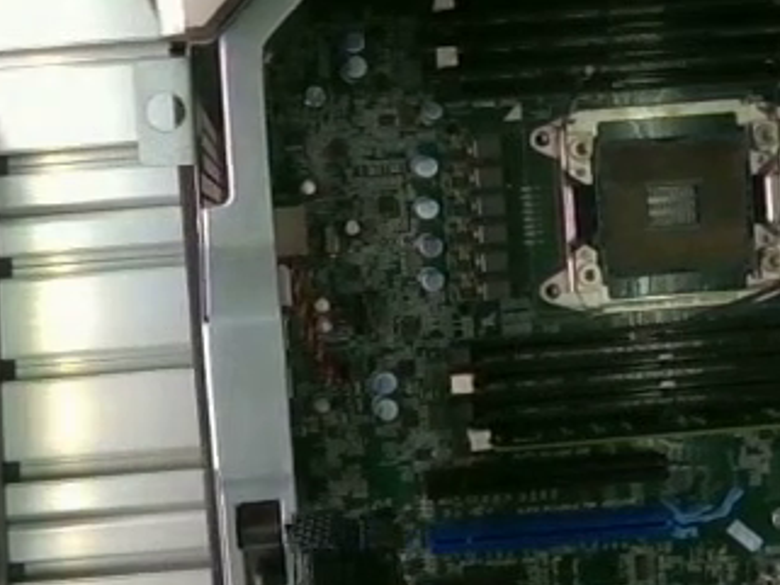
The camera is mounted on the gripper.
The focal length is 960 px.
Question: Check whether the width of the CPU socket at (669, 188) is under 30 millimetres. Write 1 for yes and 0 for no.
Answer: 0

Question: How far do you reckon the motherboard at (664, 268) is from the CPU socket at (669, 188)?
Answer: It comes to 30 millimetres.

